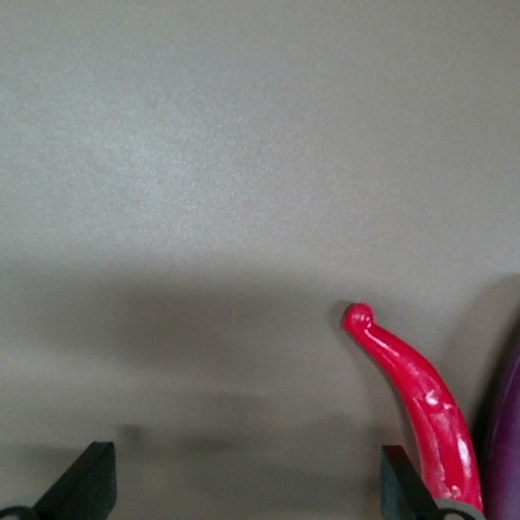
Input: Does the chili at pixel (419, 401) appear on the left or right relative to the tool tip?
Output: right
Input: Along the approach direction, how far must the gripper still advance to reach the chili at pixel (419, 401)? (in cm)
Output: 0.8
